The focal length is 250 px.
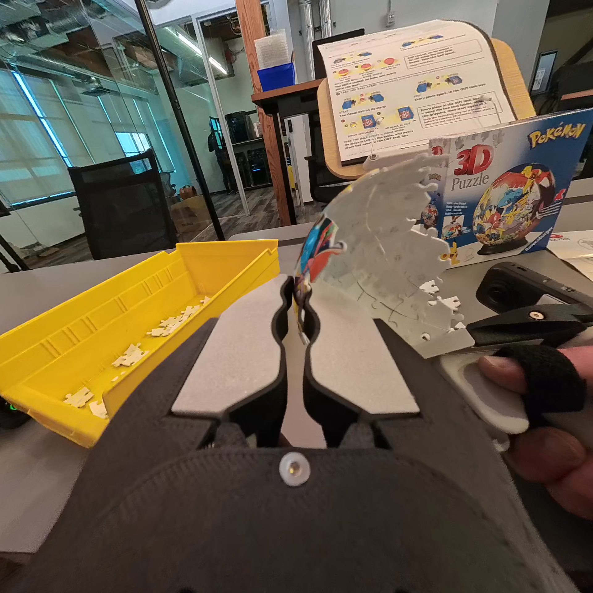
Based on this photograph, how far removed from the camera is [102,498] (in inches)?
1.89

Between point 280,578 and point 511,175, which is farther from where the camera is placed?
point 511,175

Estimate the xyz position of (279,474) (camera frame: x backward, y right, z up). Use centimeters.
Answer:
(-4.9, -0.3, -3.5)

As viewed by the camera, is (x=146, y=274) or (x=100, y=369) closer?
(x=100, y=369)

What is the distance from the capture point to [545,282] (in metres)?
0.20

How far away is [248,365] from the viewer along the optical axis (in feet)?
0.25

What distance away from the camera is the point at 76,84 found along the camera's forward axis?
15.688 ft

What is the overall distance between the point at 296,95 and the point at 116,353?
5.555 feet

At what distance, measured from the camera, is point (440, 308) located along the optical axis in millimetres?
174

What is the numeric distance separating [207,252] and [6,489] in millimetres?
347

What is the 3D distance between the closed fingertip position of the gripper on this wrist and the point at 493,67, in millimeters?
584

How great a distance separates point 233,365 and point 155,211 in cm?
120.4

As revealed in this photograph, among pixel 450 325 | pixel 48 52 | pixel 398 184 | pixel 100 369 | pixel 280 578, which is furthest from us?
pixel 48 52

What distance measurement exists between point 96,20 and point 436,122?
478.6 cm

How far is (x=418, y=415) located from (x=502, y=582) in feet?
0.09

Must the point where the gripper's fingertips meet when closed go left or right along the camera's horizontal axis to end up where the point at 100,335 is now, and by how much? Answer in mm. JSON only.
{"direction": "left", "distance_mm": 268}

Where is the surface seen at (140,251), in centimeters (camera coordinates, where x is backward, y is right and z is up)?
(-111.2, -69.5, 20.0)

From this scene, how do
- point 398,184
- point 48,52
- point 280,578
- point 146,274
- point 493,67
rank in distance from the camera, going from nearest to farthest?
point 280,578, point 398,184, point 146,274, point 493,67, point 48,52

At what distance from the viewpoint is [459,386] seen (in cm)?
14.1

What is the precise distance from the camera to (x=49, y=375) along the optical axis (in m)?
0.29

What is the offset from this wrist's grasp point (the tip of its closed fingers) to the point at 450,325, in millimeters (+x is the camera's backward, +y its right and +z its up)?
(-31, 107, -30)

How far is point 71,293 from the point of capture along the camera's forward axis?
0.63 metres

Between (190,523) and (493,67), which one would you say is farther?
(493,67)

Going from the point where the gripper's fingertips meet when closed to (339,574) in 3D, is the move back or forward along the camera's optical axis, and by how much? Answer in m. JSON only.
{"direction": "back", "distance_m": 0.105}

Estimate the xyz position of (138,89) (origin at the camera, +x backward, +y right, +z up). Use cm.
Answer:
(-473.9, -301.5, 394.4)

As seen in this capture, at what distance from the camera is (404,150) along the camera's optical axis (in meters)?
0.40

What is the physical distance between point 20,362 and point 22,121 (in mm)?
6547
